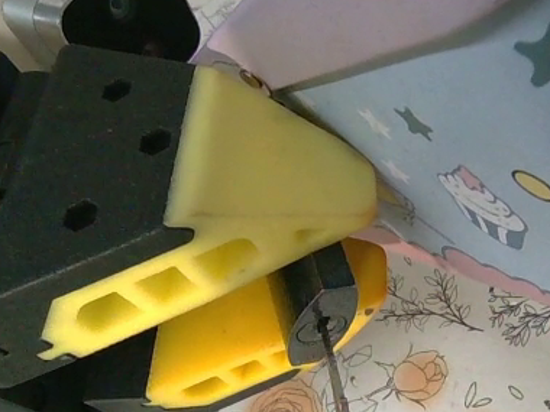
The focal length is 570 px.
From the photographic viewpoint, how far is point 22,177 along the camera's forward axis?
10.3 centimetres

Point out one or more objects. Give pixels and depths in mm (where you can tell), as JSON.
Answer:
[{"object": "dark padlock", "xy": [324, 314], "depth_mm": 114}, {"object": "thin metal key", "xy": [339, 396]}]

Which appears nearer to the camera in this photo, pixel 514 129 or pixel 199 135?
pixel 514 129

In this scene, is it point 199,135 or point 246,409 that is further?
point 246,409

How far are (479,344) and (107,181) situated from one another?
0.385 feet

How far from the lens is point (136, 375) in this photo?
0.132 metres

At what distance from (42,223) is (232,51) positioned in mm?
44

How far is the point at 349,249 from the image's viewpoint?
0.124 meters

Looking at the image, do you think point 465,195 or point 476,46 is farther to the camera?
point 465,195

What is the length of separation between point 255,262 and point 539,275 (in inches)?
1.91

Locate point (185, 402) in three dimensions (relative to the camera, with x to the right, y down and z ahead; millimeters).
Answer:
(-21, 47, 136)

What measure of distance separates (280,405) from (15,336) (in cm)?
12.5

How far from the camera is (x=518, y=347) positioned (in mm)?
151

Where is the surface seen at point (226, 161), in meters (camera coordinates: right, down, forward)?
(-0.008, -0.007, 0.096)

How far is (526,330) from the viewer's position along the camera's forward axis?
0.500 ft

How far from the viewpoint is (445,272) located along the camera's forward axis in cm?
18.3

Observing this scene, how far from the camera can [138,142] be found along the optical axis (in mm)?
100

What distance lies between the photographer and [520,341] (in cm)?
15.2
